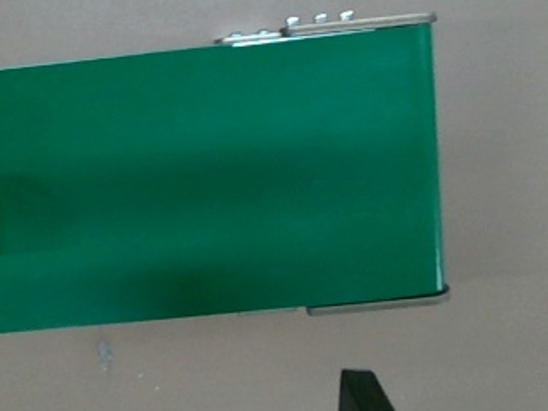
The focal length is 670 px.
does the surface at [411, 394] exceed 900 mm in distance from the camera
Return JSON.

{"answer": false}

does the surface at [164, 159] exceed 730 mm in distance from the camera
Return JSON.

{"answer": false}

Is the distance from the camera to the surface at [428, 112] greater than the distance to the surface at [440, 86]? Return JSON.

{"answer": false}

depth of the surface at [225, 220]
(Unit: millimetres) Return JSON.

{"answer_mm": 364}

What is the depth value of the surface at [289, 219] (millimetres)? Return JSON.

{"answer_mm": 367}

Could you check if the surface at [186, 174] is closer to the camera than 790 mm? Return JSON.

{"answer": true}

